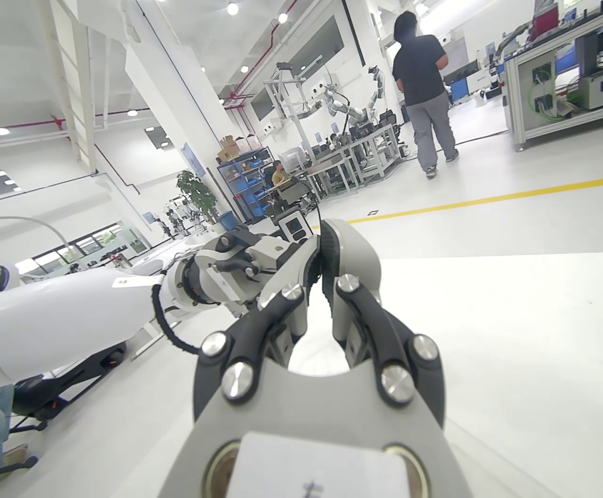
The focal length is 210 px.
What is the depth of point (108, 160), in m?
5.485
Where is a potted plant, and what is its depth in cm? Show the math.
Location: (189, 184)
Edges: (180, 173), (218, 215)
Size in the image = √((218 - 180)² + (215 - 173)²) = 57 px
Real size ≈ 127.3 cm
Depth = focal length × real size / size in the image = 210 × 127.3 / 57 = 469.0 cm
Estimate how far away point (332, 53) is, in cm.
551.9
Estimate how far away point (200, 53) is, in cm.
517.3
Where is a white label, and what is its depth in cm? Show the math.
Location: (273, 466)
Edges: (235, 465), (404, 465)
Size in the image = 404 - 235 = 169 px
Real size ≈ 3.5 cm
Depth = focal length × real size / size in the image = 210 × 3.5 / 169 = 4.3 cm
